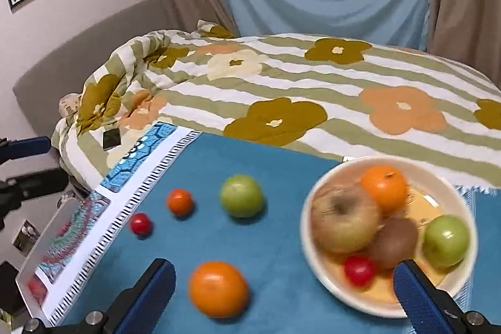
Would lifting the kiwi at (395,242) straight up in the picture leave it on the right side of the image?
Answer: Yes.
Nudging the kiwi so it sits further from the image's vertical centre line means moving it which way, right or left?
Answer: Right.
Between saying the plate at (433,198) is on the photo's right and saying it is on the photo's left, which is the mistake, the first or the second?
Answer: The second.
